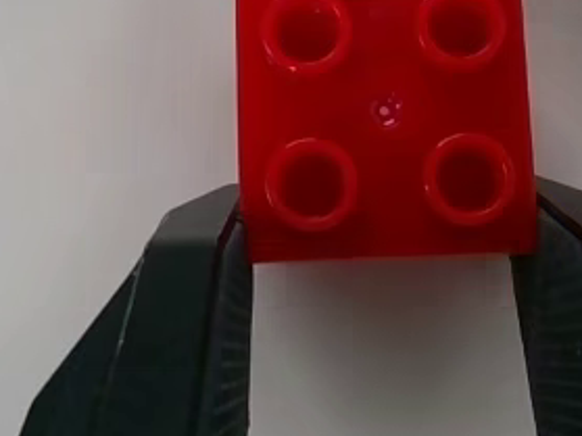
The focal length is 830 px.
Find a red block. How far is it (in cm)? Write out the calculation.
Position in the image: (382, 82)
Edge pixels: (239, 119), (529, 108)
Size in the image = sqrt((529 - 239)^2 + (119 - 108)^2) = 290 px
Physical size: about 3.0 cm
Depth = focal length * physical size / size in the image = 830 * 3.0 / 290 = 8.6 cm
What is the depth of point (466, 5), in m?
0.09
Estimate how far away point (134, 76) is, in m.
0.11
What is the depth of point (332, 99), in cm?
8.7
